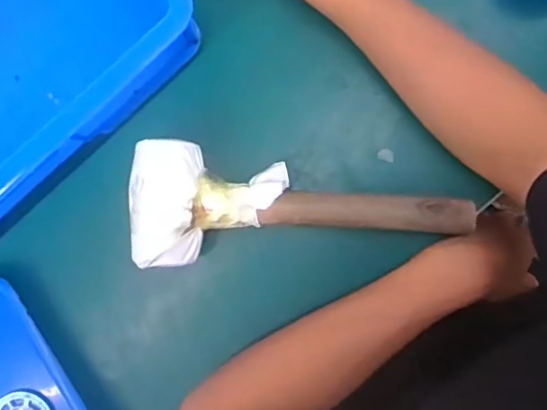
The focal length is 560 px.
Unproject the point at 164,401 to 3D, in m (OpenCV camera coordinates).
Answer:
(-0.099, 0.178, 0.505)

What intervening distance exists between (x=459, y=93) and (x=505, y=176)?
0.261ft

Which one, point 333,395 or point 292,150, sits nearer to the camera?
point 333,395

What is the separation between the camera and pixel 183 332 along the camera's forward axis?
50.6cm

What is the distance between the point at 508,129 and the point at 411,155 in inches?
4.01

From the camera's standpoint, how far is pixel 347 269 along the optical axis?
0.498 meters

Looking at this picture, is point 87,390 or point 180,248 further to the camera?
point 87,390

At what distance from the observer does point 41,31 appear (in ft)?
1.648

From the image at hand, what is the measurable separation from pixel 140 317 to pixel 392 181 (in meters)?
0.256

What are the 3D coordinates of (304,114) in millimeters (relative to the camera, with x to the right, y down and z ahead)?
(27, -79, 491)

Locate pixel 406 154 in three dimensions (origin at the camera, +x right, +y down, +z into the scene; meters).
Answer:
(0.116, -0.045, 0.490)

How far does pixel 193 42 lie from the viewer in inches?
19.03

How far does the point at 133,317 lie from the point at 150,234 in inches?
3.93

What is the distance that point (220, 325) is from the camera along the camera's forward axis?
507mm

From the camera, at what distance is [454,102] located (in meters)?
0.413

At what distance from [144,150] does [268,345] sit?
19.3 centimetres

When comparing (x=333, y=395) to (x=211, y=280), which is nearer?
(x=333, y=395)

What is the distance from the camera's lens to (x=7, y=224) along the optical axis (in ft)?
1.664

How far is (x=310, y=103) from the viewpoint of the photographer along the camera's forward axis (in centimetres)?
48.9

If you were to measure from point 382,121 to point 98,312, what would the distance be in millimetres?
306

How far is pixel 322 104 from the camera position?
48.6cm
